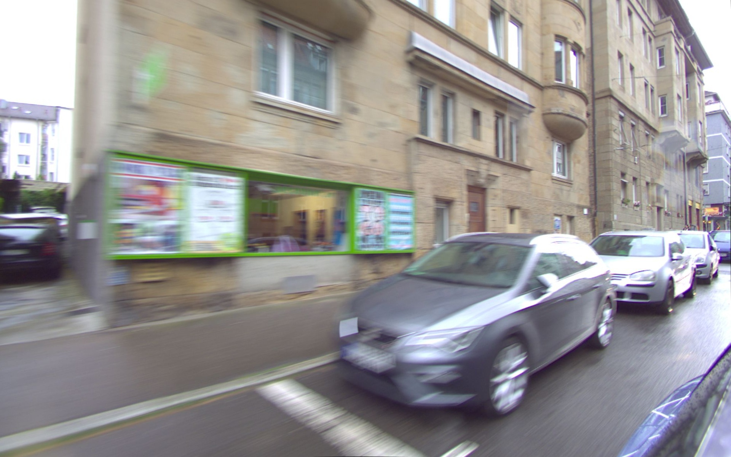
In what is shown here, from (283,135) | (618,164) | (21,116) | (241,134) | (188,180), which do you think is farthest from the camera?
(21,116)

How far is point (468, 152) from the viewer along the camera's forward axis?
10.5 meters

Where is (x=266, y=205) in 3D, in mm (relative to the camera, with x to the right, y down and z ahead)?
(-3026, -586, 12159)

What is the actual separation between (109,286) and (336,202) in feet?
14.7

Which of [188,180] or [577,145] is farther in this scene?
[577,145]

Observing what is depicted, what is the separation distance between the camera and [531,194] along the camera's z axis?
12798mm

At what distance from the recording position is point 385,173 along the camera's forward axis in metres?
8.59

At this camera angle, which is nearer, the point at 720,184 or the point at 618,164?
the point at 618,164

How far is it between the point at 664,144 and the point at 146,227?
3172cm

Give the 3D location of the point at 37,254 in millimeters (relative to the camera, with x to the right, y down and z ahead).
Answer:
(-8063, 725, 9428)

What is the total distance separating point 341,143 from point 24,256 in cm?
832

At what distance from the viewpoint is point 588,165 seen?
55.0 feet

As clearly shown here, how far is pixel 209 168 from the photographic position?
5926mm

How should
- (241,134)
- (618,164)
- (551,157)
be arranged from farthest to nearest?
(618,164), (551,157), (241,134)

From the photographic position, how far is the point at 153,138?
5.53 metres

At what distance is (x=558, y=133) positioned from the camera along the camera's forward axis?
48.5 feet

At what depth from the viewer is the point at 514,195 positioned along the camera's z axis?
39.7ft

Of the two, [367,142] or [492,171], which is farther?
[492,171]

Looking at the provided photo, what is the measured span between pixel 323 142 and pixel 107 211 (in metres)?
3.94

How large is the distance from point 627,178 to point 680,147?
1216cm

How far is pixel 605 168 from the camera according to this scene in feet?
62.9

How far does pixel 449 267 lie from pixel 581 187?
13765mm

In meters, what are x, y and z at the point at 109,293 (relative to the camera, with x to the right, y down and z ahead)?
(-3.39, 0.90, 5.12)
